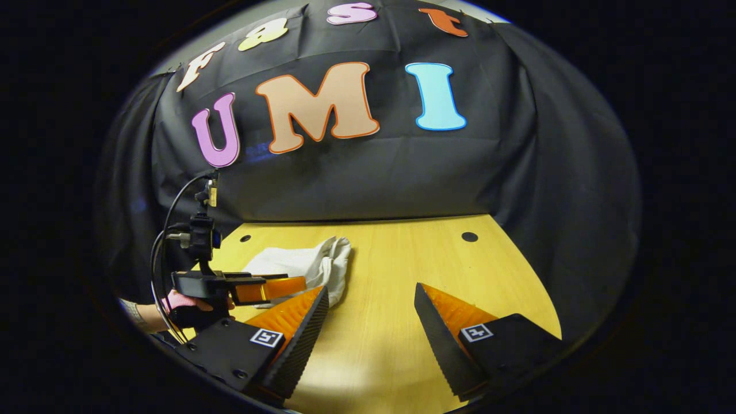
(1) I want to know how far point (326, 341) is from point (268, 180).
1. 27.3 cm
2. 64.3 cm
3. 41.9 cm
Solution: 2
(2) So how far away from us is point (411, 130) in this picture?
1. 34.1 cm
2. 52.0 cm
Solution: 2
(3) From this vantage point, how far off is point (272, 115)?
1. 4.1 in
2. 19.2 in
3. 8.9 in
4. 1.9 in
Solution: 2
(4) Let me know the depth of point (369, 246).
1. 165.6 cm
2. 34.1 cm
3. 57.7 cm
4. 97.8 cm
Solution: 3
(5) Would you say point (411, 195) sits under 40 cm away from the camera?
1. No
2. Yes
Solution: 1
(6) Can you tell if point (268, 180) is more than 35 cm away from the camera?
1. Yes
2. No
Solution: 1
